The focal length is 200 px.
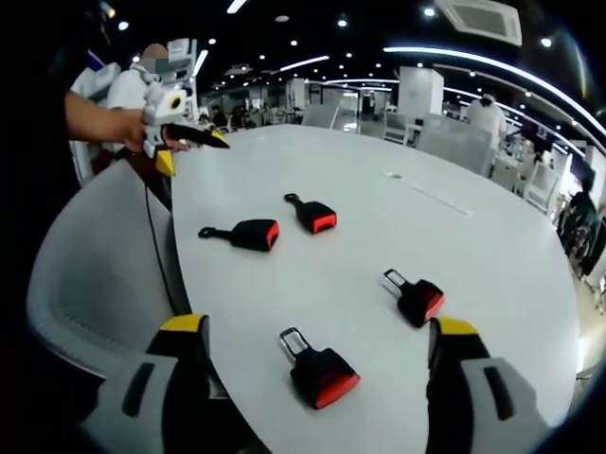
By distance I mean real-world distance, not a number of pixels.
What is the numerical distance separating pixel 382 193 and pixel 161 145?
0.484m

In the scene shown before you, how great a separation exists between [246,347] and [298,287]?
0.103m

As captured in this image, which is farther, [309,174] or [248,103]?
[248,103]

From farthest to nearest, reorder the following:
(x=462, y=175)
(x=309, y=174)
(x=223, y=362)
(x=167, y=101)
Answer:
(x=462, y=175) → (x=309, y=174) → (x=167, y=101) → (x=223, y=362)

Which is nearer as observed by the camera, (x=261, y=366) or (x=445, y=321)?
(x=445, y=321)

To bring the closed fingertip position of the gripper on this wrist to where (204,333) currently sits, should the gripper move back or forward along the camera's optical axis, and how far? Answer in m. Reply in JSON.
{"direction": "back", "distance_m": 0.034}

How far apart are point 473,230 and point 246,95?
7419mm

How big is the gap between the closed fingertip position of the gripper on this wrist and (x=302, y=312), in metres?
0.101

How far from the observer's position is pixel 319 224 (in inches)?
13.02

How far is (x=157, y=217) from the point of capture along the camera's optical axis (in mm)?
341

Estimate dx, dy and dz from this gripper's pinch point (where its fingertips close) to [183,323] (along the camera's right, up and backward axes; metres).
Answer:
(-0.074, 0.011, 0.039)

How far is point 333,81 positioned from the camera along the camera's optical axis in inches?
217.78

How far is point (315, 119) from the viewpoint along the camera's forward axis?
1.613 meters

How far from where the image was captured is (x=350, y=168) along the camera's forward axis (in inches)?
24.46

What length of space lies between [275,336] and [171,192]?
0.564 meters

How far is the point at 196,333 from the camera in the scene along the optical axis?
0.266 ft

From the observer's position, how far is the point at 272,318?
0.212 m

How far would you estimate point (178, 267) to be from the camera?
0.293 meters

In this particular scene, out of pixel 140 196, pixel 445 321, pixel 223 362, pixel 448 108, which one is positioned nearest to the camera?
pixel 445 321

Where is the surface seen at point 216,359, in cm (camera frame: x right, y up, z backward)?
(-10.0, -13.7, -16.4)

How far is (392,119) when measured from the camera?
2.609 metres

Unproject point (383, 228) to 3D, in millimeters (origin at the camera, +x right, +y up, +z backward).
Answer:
(136, 6, -355)

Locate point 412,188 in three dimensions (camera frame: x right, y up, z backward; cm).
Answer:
(29.3, 12.3, -51.0)

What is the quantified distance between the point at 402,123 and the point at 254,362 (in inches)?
130.18

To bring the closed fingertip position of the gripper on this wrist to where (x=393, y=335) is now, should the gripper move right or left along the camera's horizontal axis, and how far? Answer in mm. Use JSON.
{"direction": "right", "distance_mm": 90}

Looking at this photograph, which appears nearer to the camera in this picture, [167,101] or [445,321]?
[445,321]

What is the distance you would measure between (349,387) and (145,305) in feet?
0.741
